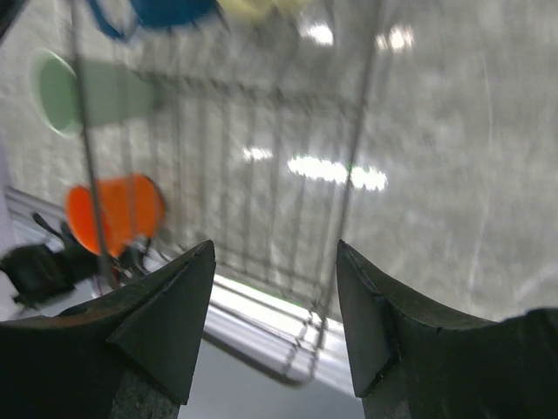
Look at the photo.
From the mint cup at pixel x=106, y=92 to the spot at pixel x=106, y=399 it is 34.9 centimetres.
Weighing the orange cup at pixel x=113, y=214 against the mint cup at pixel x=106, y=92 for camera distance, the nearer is the mint cup.
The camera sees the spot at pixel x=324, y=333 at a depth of 39.4 centimetres.
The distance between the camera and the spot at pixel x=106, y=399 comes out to 6.7 centimetres.
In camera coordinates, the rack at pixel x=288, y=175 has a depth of 35.7 centimetres.
